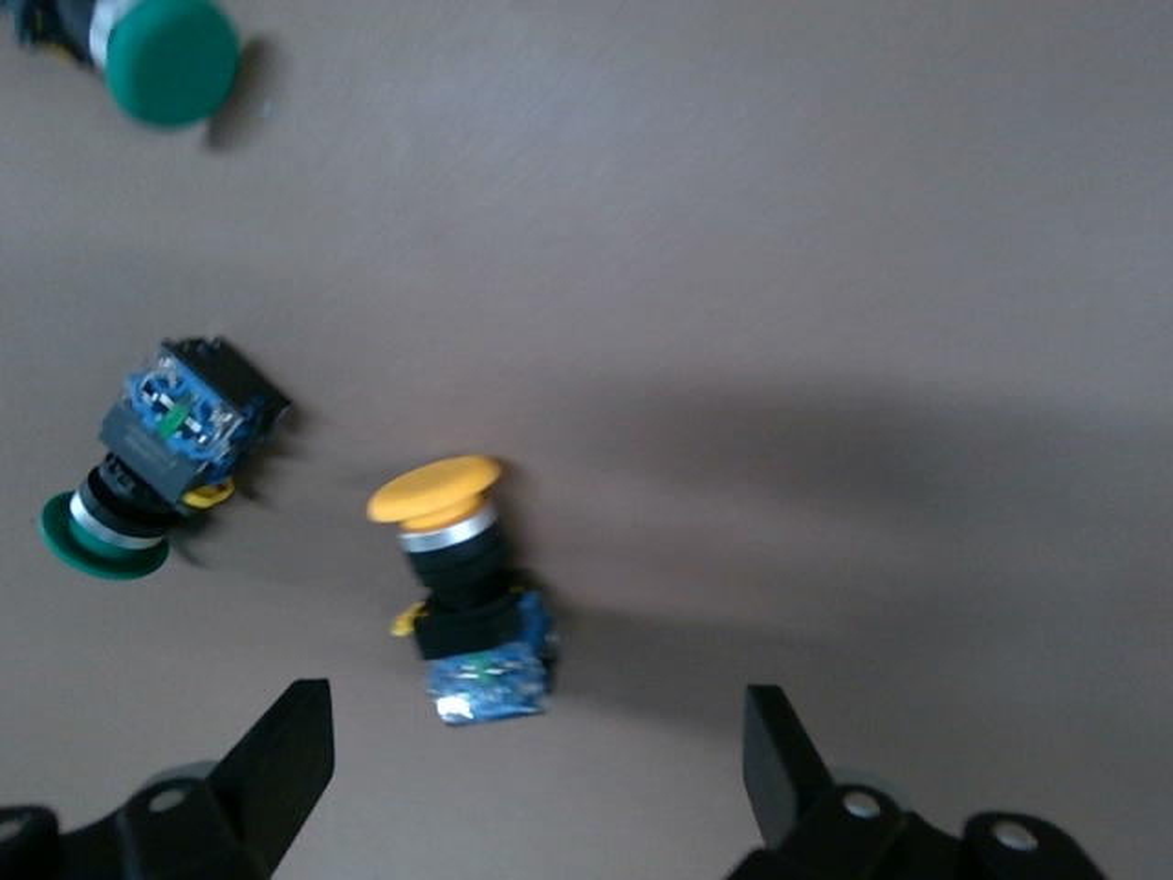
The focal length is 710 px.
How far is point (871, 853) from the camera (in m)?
0.10
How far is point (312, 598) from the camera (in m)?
0.25
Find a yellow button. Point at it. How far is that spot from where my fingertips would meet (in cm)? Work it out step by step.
Where the fingertips would meet: pixel (544, 701), depth ~ 16.4 cm
Yellow button: pixel (442, 494), depth ~ 20.5 cm
Forward = object depth - fingertip depth = 20.5 - 16.4 = 4.1 cm
Right of the fingertips ~ -3.2 cm
Down from the fingertips ~ -4.5 cm
Straight-line distance = sqrt(forward**2 + right**2 + down**2) = sqrt(4.1**2 + (-3.2)**2 + (-4.5)**2) = 6.9 cm
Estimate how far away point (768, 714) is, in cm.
13.3
